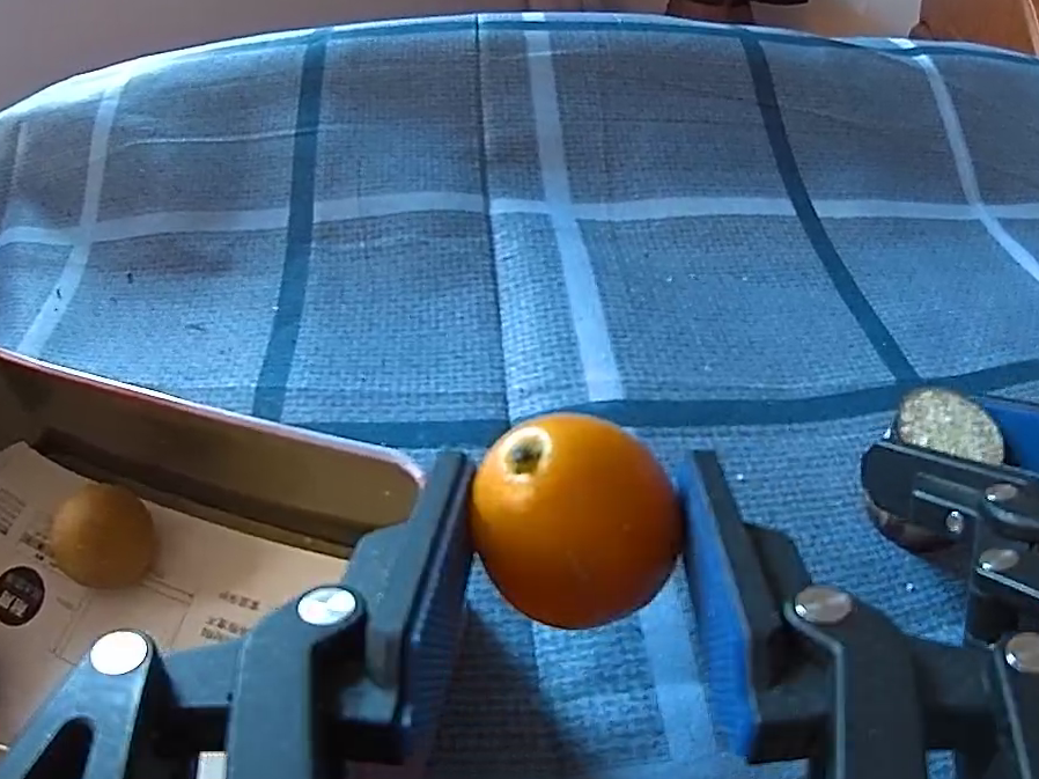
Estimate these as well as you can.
### Judging by depth from the camera, is the tangerine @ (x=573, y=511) farther or closer than the metal tray @ (x=264, y=479)?
closer

### The metal tray @ (x=264, y=479): which way does the tangerine have to move to get there, right or left?
left

### Does the tangerine have a width larger than 50 millimeters?
no

